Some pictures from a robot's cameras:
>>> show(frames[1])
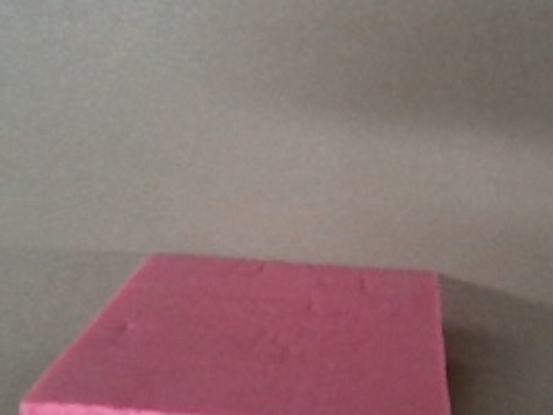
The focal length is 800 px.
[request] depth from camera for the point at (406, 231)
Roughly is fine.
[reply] approximately 16 centimetres
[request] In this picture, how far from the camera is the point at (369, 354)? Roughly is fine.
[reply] approximately 13 centimetres
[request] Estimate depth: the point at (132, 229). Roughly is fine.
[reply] approximately 17 centimetres
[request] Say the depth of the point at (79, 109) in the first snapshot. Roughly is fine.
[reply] approximately 16 centimetres
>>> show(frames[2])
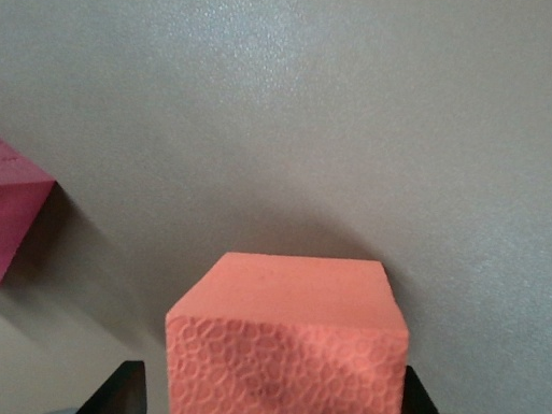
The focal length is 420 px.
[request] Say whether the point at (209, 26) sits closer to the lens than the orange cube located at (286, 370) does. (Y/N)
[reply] N
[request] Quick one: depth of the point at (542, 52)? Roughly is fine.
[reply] approximately 14 centimetres
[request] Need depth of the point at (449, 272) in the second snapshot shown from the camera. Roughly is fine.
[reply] approximately 15 centimetres
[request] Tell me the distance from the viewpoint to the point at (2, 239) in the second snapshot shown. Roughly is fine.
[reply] approximately 16 centimetres
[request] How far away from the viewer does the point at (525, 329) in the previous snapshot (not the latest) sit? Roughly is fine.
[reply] approximately 16 centimetres
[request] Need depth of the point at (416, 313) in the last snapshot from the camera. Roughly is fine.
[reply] approximately 16 centimetres
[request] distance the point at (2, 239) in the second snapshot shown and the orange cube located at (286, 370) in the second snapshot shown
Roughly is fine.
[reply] approximately 13 centimetres
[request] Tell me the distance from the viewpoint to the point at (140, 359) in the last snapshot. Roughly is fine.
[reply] approximately 18 centimetres
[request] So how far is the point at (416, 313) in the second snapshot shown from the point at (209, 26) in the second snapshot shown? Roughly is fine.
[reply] approximately 13 centimetres
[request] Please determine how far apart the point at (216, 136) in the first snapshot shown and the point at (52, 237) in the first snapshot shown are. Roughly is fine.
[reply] approximately 4 centimetres
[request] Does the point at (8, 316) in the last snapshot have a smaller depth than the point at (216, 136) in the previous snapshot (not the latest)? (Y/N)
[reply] N
